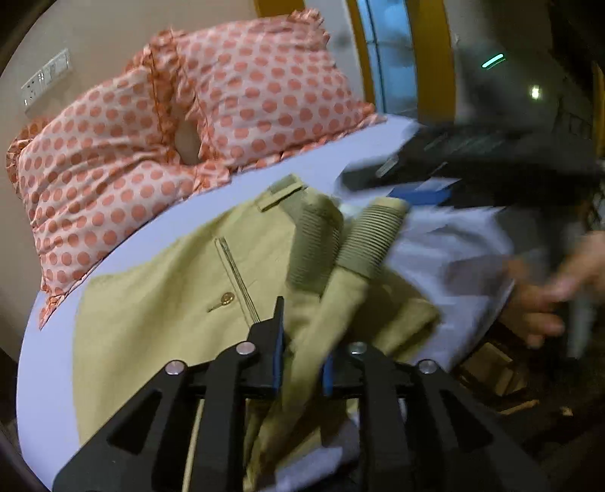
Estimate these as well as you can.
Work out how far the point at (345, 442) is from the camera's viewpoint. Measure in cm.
around 9.9 cm
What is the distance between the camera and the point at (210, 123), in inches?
around 16.0 in
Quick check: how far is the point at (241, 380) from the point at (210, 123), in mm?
around 484 mm
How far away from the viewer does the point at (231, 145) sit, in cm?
around 40.4 cm
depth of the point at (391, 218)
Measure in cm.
around 8.7 cm
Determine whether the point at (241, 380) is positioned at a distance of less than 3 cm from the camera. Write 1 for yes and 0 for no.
0
